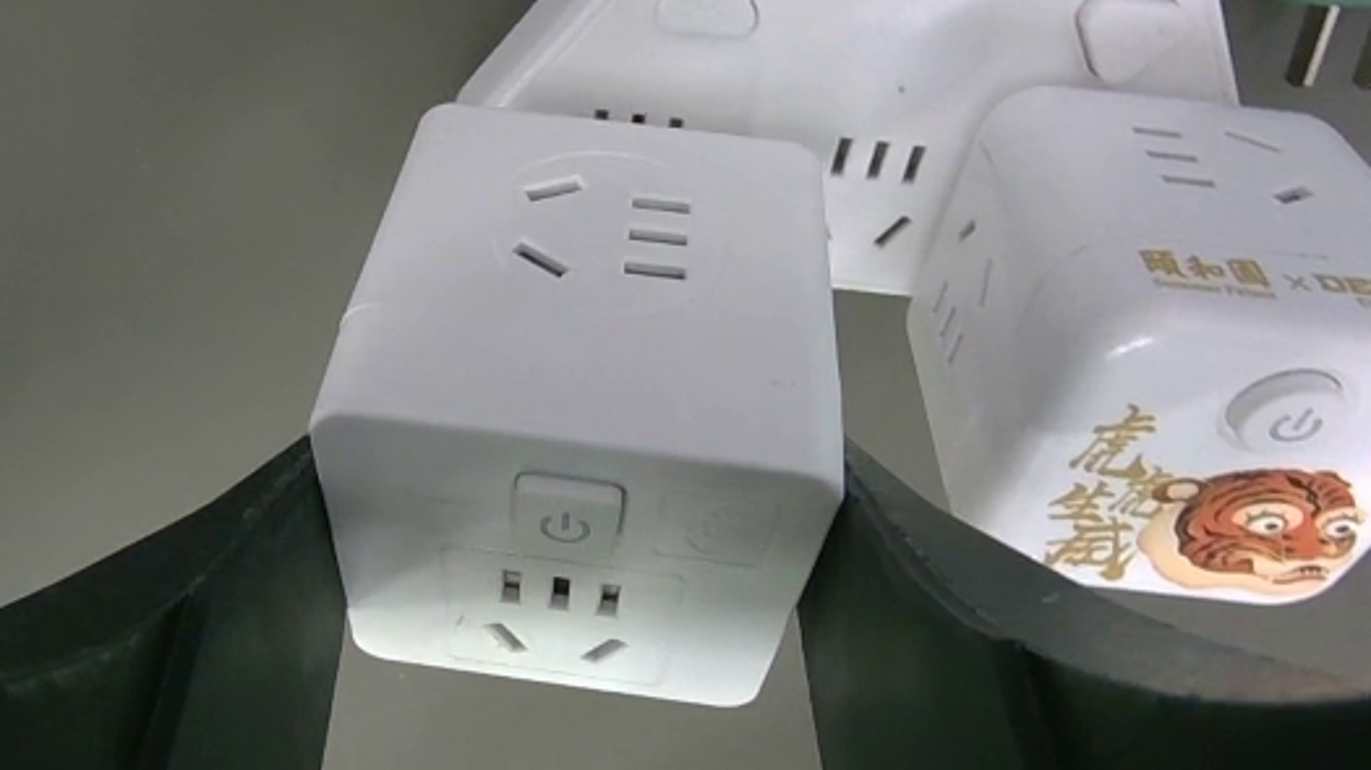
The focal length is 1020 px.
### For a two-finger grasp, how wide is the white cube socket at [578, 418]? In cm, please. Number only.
5.9

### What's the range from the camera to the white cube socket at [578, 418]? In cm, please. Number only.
11.1

